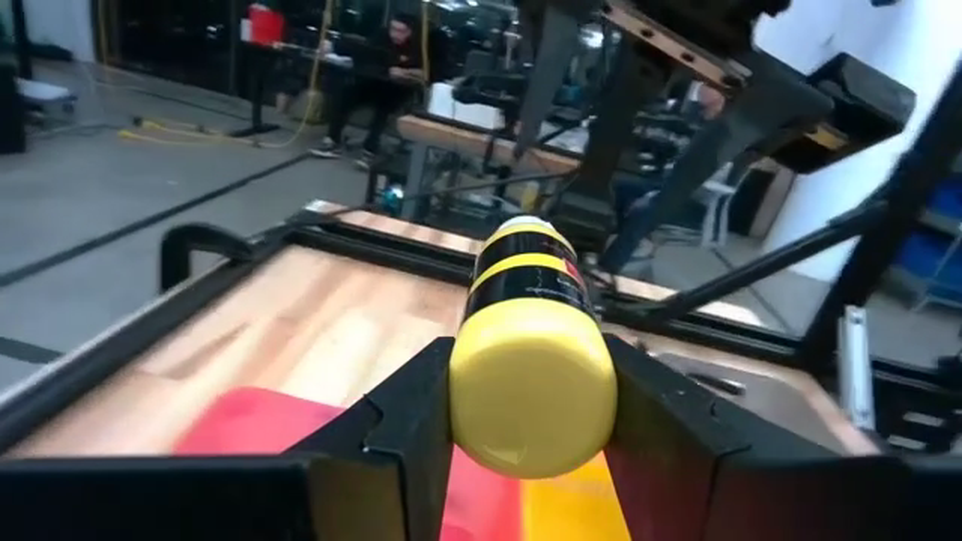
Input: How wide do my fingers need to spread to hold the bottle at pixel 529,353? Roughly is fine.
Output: about 1 inch
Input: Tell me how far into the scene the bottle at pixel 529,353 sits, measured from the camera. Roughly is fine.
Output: about 3 inches
